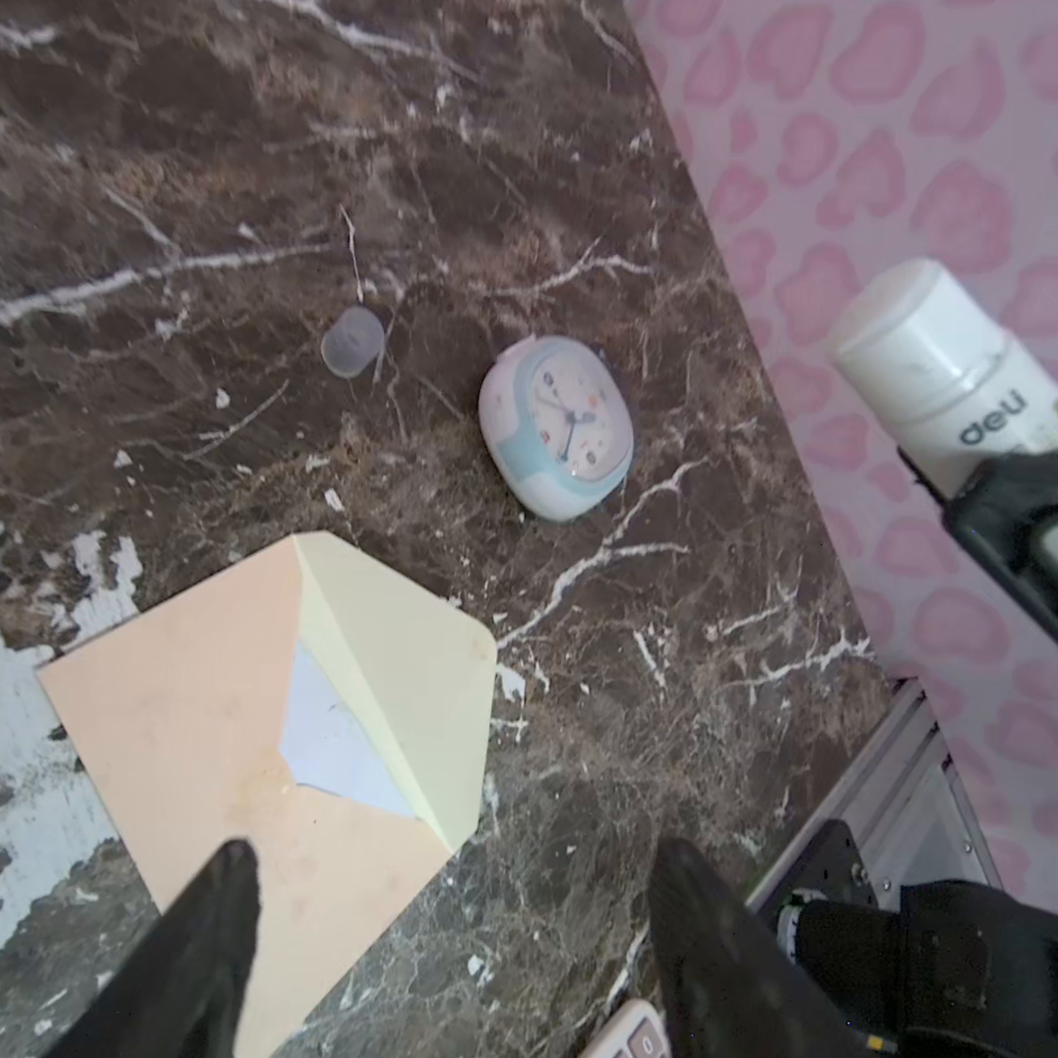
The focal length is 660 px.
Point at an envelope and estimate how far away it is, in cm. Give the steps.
Position in the image: (277, 714)
Edges: (139, 873), (492, 689)
Size in the image = √((492 − 139)² + (873 − 689)²) = 398 px
Physical size ≈ 17.3 cm
Distance from the camera = focal length × physical size / size in the image = 660 × 17.3 / 398 = 28.7 cm
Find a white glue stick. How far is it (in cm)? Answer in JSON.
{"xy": [960, 394], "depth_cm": 12.0}
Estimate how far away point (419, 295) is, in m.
0.394
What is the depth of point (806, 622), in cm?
54.6
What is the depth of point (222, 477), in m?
0.299
